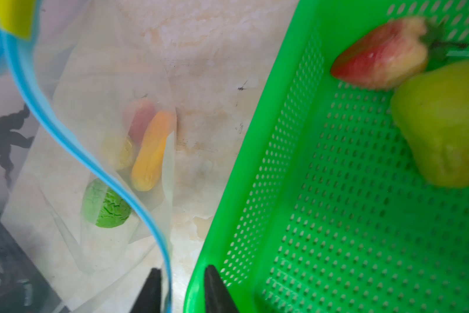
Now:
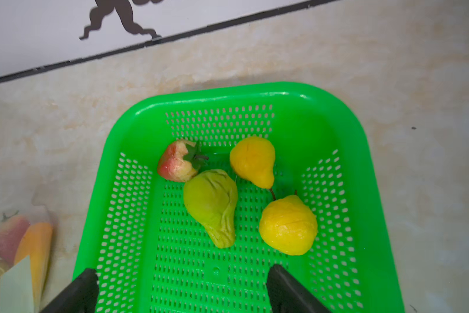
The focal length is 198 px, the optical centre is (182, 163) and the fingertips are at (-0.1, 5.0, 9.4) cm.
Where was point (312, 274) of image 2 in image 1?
out of view
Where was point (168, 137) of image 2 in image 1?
[376, 17]
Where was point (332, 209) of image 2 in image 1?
out of view
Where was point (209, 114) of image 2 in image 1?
out of view
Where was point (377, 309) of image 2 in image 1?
out of view
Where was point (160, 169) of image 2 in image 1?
[349, 62]
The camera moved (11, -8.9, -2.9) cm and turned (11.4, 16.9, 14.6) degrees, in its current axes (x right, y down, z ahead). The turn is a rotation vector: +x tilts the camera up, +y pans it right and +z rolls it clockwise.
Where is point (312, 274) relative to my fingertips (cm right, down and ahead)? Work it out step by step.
Match in image 1: out of view, so can't triangulate
Depth ~ 21.1 cm
Right of the camera ~ 14.0 cm
Down from the camera ~ 11.0 cm
Offset = (right, down, depth) - fingertips = (14.0, 11.0, 21.1) - (-0.1, 5.0, 9.4) = (14.1, 6.0, 11.7) cm
Between the fingers? no
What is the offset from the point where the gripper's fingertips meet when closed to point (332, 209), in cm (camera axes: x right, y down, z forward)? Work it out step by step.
Match in image 1: out of view, so can't triangulate
Depth ~ 18.8 cm
Right of the camera ~ 14.3 cm
Down from the camera ~ 4.1 cm
Offset = (right, down, depth) - fingertips = (14.3, 4.1, 18.8) - (-0.1, 5.0, 9.4) = (14.4, -0.9, 9.4) cm
Between the fingers? no
